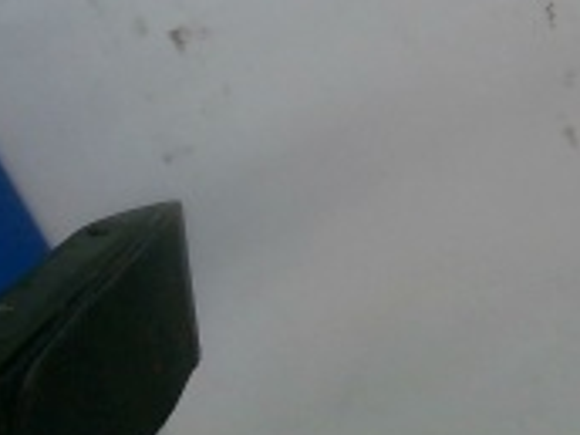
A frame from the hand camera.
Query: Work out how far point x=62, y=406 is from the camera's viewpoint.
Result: 7.4 cm
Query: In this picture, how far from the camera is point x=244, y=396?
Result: 27.6 cm
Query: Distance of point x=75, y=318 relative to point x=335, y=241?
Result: 19.4 cm
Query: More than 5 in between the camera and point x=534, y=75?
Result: Yes
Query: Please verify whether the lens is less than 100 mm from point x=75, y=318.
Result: Yes
